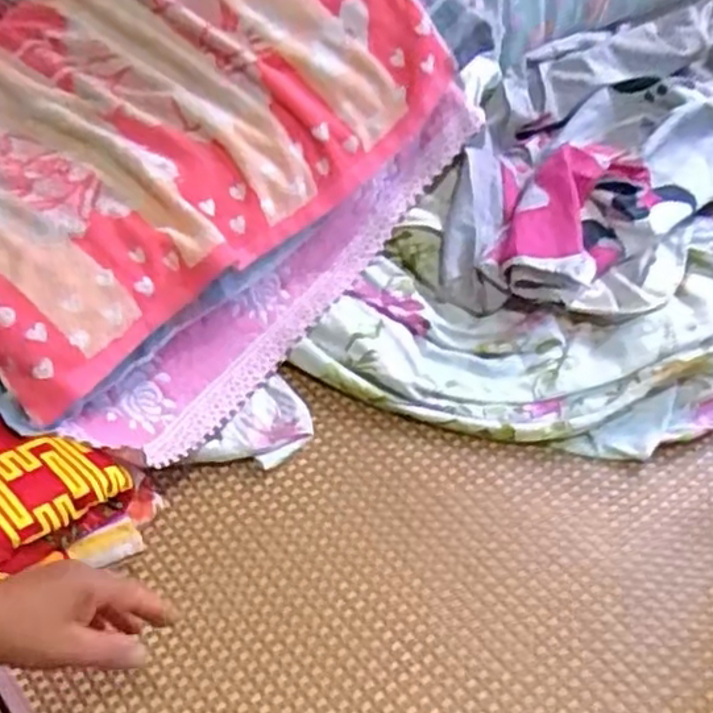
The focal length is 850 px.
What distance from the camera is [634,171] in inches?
42.93

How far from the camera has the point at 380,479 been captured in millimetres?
851

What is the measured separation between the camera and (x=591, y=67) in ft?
4.109

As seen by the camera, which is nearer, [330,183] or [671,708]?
[671,708]

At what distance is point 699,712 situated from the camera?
2.343ft

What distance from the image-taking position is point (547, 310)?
0.991 m

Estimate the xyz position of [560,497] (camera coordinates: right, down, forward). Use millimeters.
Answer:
(196, 142, 852)

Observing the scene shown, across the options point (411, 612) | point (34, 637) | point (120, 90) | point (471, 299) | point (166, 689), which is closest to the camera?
point (34, 637)

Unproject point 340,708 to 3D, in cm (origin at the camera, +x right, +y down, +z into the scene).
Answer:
(-1.2, 29.4, 67.9)

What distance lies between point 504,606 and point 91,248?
48.8cm

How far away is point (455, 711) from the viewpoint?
690 millimetres

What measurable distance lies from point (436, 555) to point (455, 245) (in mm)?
374

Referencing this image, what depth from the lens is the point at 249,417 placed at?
86.3cm

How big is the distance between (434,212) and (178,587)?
55.4cm

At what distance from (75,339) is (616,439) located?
0.542 meters

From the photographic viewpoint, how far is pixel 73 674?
26.55 inches

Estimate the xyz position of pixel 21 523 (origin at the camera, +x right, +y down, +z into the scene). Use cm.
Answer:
(-25.7, 12.7, 61.5)

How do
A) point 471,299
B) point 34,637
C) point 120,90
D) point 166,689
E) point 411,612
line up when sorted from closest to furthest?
point 34,637 < point 166,689 < point 411,612 < point 120,90 < point 471,299

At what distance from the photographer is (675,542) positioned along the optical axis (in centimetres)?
83.6

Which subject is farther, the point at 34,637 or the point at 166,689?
the point at 166,689

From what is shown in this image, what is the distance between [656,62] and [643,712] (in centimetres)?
89.4

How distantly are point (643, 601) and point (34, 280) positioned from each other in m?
0.611
